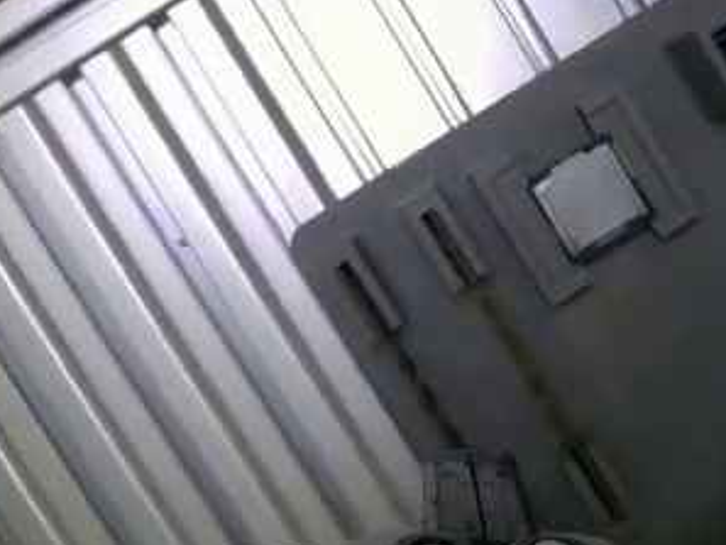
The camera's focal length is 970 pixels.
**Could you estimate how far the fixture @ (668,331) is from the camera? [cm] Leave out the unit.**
36.4

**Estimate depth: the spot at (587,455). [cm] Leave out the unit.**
36.2

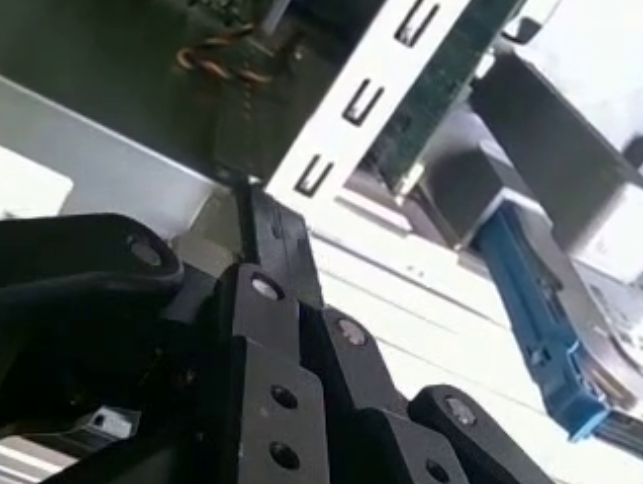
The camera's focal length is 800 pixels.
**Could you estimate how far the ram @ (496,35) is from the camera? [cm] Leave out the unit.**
28.1

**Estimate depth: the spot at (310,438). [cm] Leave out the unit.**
8.7

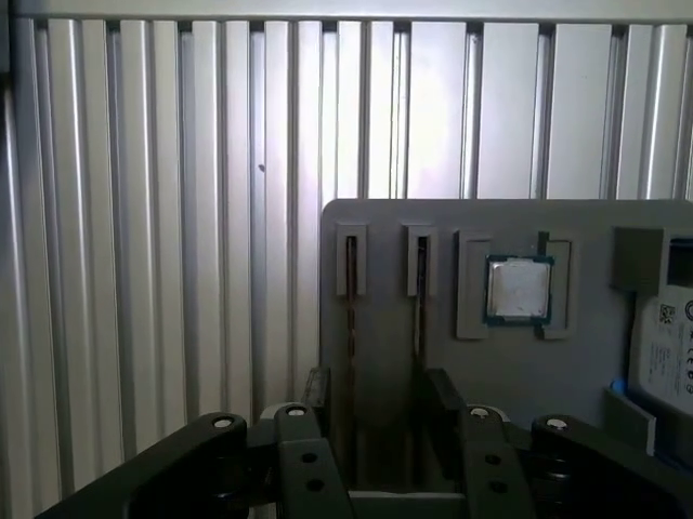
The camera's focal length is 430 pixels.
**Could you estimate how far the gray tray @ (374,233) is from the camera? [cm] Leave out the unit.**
23.3

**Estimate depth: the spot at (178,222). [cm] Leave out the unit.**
24.4

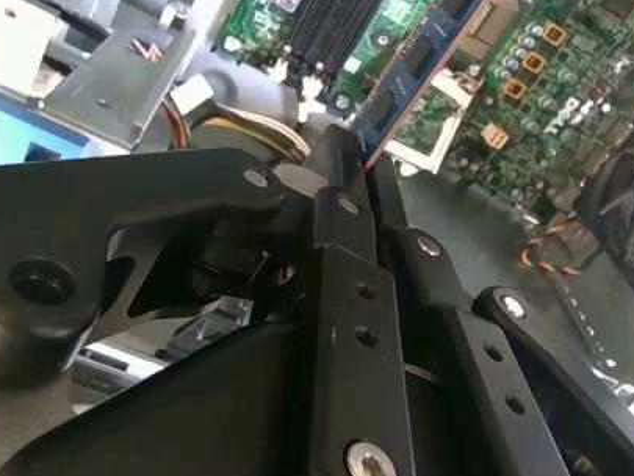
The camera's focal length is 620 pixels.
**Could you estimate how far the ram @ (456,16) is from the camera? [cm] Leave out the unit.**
13.7

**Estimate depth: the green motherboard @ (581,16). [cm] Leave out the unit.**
33.4

